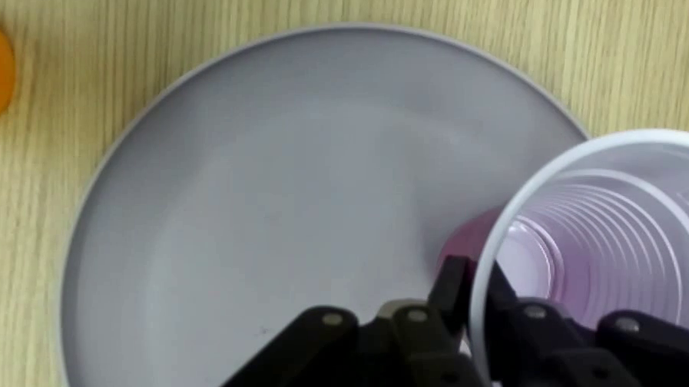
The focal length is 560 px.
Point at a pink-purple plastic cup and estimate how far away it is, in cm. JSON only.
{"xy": [632, 258], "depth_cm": 19.2}
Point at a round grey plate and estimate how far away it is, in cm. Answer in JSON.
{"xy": [286, 189], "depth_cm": 25.8}
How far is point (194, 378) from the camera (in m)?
0.264
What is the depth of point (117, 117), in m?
0.256
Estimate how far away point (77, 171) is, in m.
0.257
